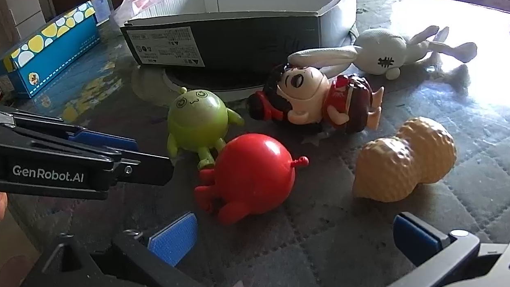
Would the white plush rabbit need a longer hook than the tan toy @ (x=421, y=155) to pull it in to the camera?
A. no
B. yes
B
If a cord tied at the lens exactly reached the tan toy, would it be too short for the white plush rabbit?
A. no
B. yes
B
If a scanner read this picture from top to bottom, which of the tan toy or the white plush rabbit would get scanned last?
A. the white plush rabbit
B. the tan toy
B
